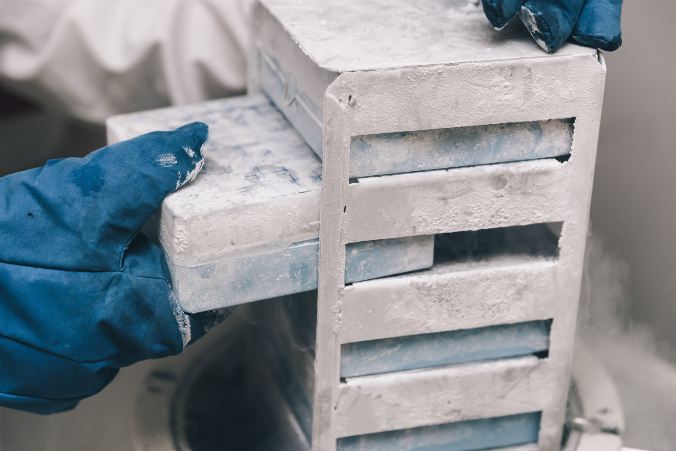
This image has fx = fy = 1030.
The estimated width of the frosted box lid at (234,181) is twelve centimetres.
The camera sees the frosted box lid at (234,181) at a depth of fifty-two centimetres.
